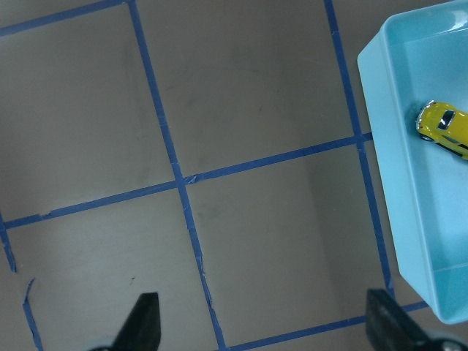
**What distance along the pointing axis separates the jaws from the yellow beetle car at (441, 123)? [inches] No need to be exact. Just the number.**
10

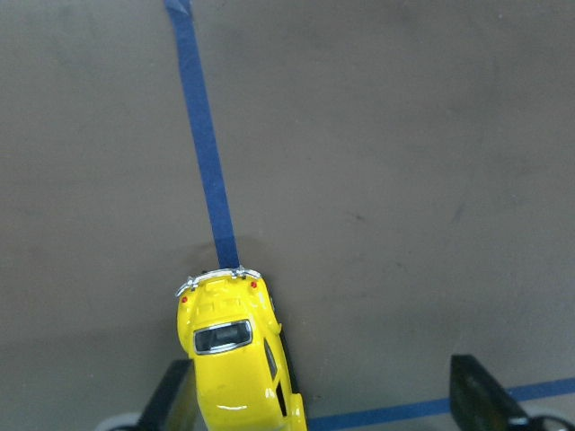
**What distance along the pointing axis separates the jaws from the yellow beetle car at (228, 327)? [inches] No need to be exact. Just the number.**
1

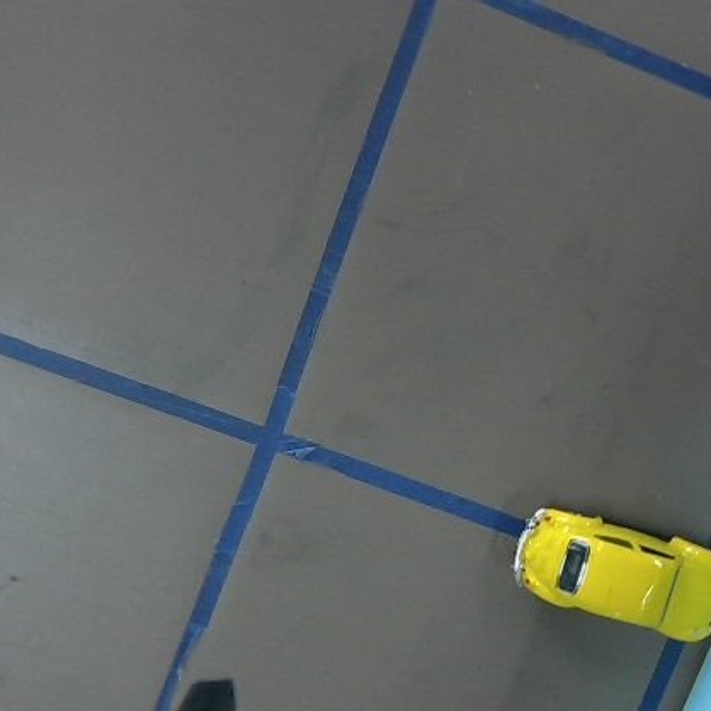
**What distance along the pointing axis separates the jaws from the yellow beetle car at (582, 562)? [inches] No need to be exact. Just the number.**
8

